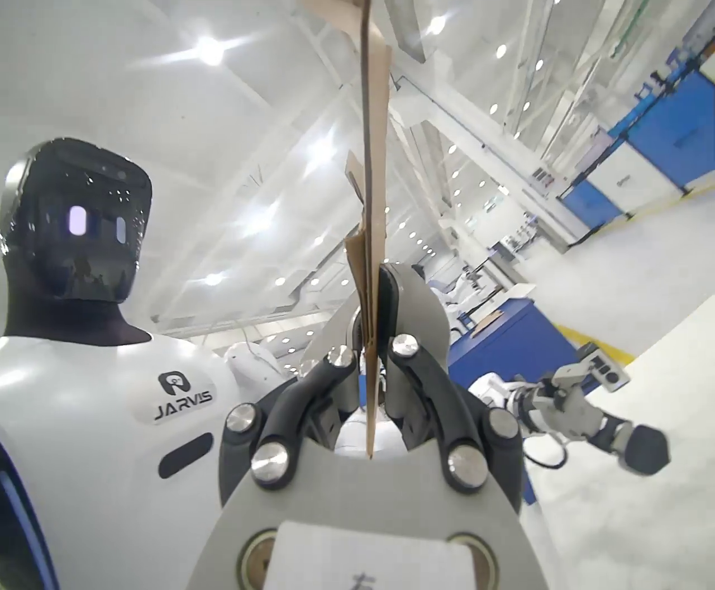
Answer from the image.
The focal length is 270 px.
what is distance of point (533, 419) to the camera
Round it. 36 centimetres
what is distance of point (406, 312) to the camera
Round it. 11 centimetres
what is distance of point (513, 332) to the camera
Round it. 118 centimetres
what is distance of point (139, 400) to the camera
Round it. 24 centimetres
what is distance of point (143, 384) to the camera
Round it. 26 centimetres
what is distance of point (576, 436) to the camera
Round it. 32 centimetres
